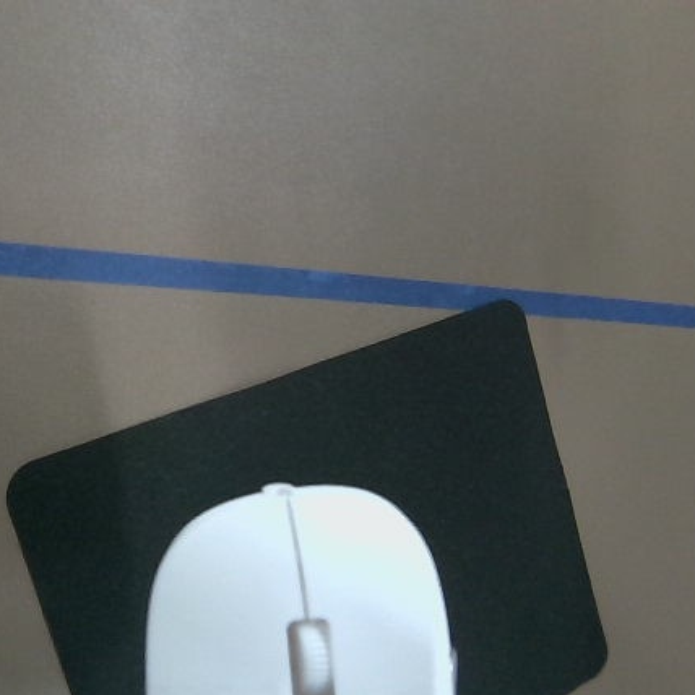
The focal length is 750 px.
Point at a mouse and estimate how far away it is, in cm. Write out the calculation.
Position in the image: (304, 661)
Opposite edges: (146, 630), (448, 630)
Apparent size = 448 - 146 = 302 px
Real size: about 5.8 cm
Depth = focal length * real size / apparent size = 750 * 5.8 / 302 = 14.4 cm
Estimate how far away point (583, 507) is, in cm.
31.8
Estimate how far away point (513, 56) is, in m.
0.30
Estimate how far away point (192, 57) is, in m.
0.25
